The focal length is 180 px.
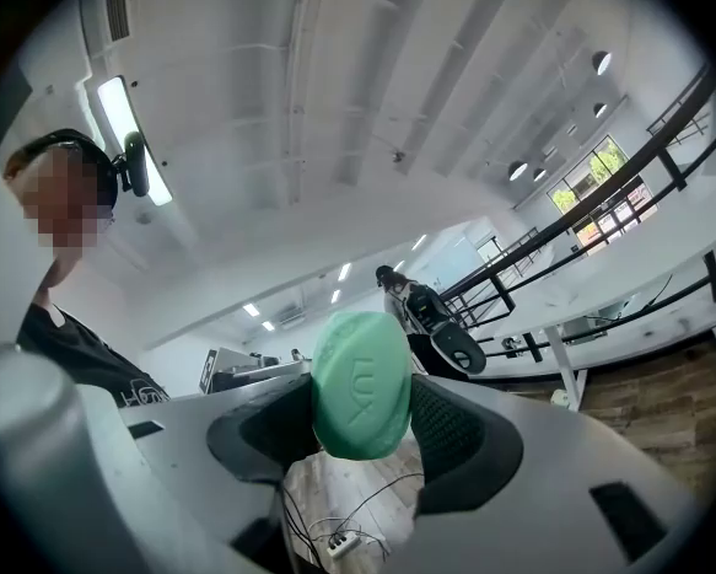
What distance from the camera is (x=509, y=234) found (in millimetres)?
5218

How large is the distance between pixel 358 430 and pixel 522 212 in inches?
380.28

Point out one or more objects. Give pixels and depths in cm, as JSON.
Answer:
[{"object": "soap", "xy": [364, 387], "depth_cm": 8.9}]

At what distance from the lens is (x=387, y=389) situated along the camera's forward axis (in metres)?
0.090

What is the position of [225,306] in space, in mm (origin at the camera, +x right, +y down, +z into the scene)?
(-1715, 254, 2109)

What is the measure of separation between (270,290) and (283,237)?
0.840m

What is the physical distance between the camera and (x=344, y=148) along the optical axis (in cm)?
263.1

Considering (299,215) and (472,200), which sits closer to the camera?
(299,215)

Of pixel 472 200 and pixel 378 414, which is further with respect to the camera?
pixel 472 200

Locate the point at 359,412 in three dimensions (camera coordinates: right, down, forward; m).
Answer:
(0.000, 0.065, 0.085)

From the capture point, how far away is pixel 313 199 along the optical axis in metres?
3.068

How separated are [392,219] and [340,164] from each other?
1.400m

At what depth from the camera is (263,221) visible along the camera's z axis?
2.657 metres

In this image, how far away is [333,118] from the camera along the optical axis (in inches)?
82.26

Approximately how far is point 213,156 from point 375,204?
277.2cm

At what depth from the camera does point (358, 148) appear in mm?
2720

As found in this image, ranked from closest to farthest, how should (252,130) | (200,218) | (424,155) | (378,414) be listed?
(378,414) → (252,130) → (200,218) → (424,155)

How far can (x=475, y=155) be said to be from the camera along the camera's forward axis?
4.121 metres
